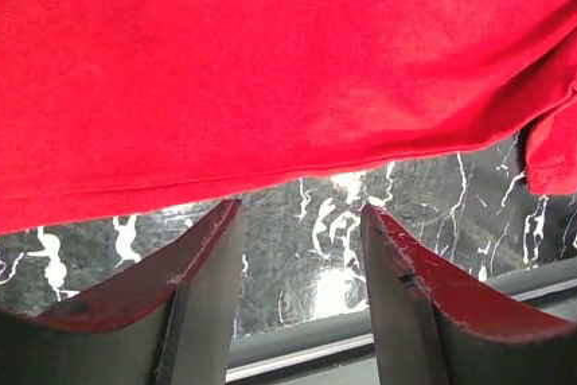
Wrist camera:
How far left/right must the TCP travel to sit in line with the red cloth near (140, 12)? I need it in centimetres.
My estimate is 6.7 cm left.
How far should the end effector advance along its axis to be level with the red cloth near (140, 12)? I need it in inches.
The red cloth near (140, 12) is 3.8 in ahead.
